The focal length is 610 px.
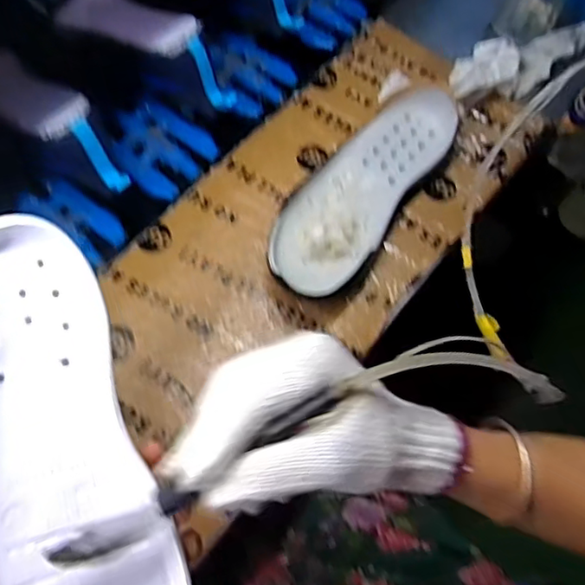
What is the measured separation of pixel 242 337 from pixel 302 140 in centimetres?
22.3

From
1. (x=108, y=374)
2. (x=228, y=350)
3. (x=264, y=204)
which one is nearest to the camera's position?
(x=108, y=374)

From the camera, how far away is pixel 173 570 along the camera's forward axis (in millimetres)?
350

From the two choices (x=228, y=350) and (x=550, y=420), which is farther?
(x=550, y=420)

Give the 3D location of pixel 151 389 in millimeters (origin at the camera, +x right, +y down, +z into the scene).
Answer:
(-122, 82, 535)

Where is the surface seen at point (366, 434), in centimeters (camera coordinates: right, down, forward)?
(3.7, 7.1, 31.6)

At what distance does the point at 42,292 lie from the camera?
37.0 cm

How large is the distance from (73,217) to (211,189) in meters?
0.15

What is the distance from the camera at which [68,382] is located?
0.36 metres

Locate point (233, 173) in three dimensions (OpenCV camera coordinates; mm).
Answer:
(-61, -123, 615)

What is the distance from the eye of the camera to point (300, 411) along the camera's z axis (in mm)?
310

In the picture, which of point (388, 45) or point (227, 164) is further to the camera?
point (388, 45)

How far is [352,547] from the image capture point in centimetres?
59.0

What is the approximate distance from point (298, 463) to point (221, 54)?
1.863 feet

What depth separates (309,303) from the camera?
0.57 metres

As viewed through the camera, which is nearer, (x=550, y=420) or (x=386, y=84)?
(x=386, y=84)

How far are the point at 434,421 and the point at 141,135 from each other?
0.48 meters

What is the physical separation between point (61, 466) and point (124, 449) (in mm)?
34

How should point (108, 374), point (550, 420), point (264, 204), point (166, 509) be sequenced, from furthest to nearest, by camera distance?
point (550, 420)
point (264, 204)
point (108, 374)
point (166, 509)

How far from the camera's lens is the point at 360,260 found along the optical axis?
55.3cm

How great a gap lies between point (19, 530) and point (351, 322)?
1.074 ft

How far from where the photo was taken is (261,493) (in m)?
0.30

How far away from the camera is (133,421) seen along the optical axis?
0.53 metres
